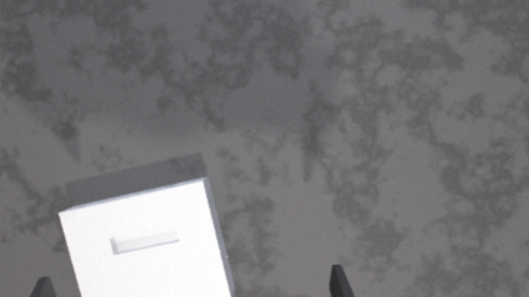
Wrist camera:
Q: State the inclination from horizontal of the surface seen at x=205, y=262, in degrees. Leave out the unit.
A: 0
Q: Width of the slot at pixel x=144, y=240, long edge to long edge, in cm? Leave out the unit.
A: 0.8
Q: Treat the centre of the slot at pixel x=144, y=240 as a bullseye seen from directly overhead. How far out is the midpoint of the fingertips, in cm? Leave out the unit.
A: 2.9
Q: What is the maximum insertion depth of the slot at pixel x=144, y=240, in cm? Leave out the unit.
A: 0.6
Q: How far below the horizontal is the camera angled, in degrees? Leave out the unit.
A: 86
